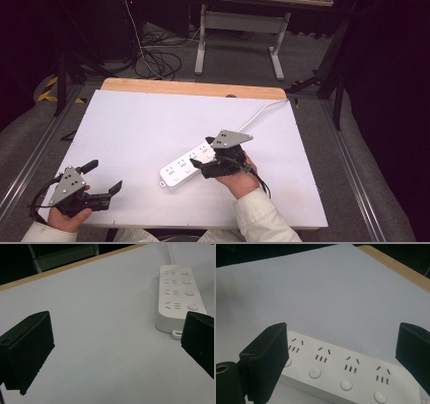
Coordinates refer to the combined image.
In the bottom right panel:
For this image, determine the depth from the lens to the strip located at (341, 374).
About 8.0 inches from the camera.
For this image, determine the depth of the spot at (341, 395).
About 7.3 inches from the camera.
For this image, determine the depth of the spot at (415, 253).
About 64.5 inches from the camera.
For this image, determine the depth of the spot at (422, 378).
About 3.0 inches from the camera.
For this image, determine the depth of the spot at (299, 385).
About 8.1 inches from the camera.
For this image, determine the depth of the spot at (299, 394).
About 8.4 inches from the camera.
